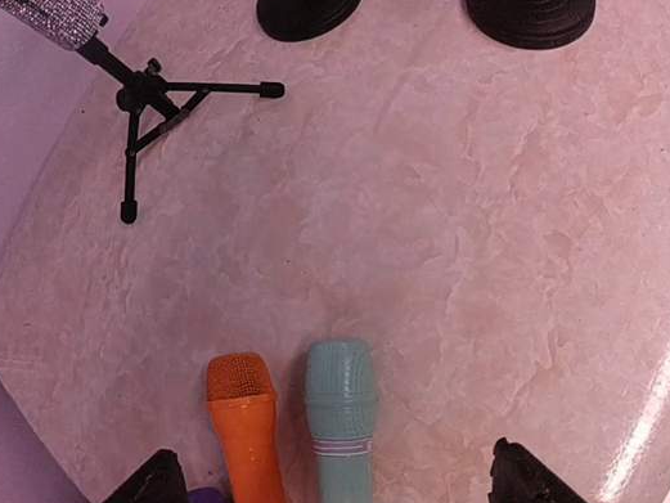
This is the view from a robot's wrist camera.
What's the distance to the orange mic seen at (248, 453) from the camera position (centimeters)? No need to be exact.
27

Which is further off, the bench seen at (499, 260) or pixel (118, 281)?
pixel (118, 281)

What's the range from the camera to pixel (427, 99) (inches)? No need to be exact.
13

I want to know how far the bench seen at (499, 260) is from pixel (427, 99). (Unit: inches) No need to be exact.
5

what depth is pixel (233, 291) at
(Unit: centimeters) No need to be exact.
35

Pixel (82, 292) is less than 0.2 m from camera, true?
No.

